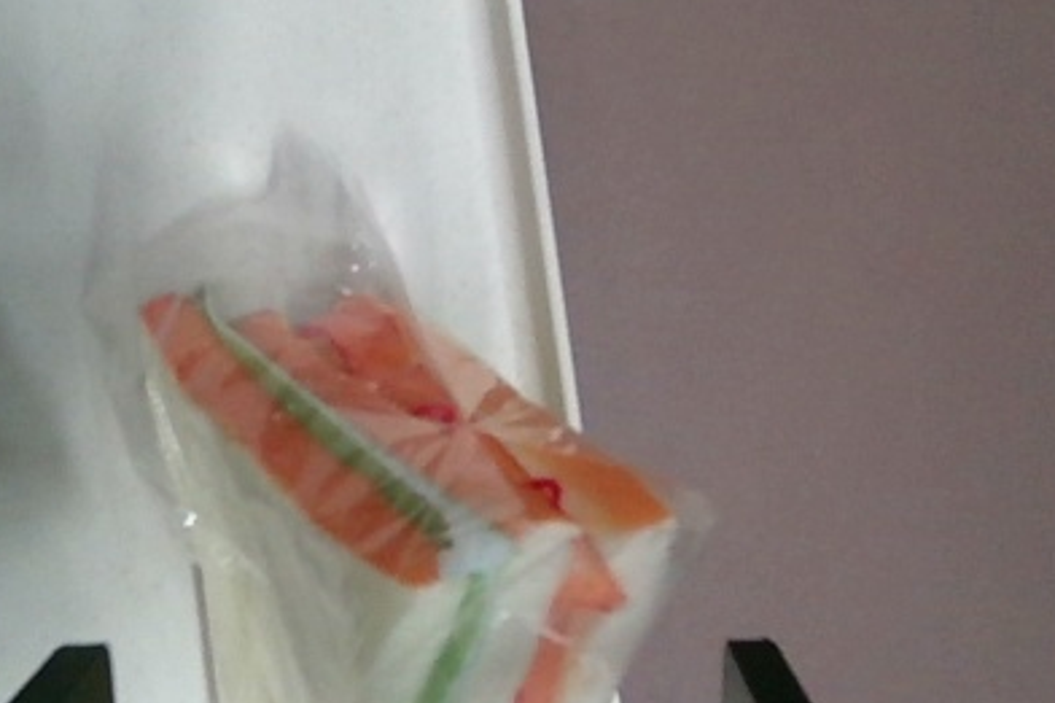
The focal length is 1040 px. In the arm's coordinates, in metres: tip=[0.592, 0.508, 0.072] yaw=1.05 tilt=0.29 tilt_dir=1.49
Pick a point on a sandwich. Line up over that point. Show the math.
Sandwich: at (391, 564)
Where the gripper would land: (428, 651)
Error right in the picture ~ -0.008 m
Error up in the picture ~ 0.020 m
Picture right, in the arm's axes = (cos(yaw), sin(yaw)) = (cos(1.05), sin(1.05)) = (0.498, 0.867)
Picture up, in the arm's axes = (-sin(yaw), cos(yaw)) = (-0.867, 0.498)
Move = error right * picture right + error up * picture up = -0.008 * (0.498, 0.867) + 0.020 * (-0.867, 0.498) = (-0.021, 0.003) m
Goal = tip + move = (0.592, 0.508) + (-0.021, 0.003) = (0.571, 0.511) m
Length of the move = sqrt((-0.021)**2 + 0.003**2) = 0.021 m
Lined up already (within 0.02 m)? 0.021 >= 0.02, so no
